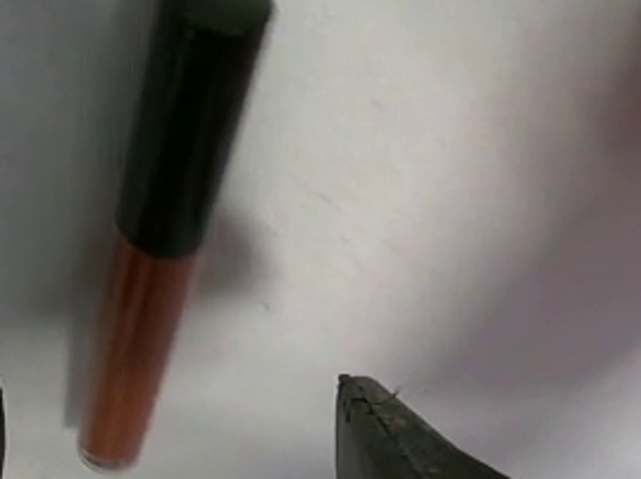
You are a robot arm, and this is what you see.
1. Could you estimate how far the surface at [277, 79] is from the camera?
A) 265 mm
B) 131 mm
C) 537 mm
B)
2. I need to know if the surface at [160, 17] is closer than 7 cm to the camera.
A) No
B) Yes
A)
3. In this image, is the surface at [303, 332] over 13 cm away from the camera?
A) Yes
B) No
A)
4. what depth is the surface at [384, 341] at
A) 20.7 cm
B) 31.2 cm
A)
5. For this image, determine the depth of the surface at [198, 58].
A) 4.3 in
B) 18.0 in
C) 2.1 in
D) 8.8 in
A)
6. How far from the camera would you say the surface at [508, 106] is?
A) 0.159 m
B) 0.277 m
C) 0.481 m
A)
